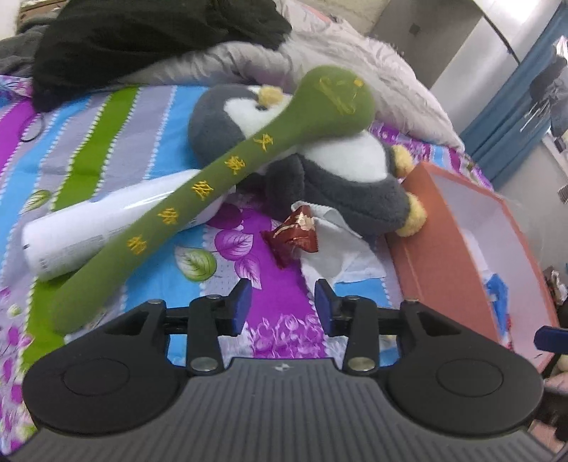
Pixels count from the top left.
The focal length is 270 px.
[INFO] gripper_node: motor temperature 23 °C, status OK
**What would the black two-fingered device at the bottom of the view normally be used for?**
It is used for gripping and picking up objects.

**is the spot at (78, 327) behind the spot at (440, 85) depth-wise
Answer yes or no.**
no

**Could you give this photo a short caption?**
Gripper over a cluttered bed

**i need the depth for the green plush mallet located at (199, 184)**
0.224 m

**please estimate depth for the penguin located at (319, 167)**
0.294 m

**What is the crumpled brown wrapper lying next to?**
It is lying next to a crumpled white cloth or tissue.

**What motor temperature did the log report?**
23 °C

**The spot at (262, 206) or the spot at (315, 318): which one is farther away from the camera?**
the spot at (262, 206)

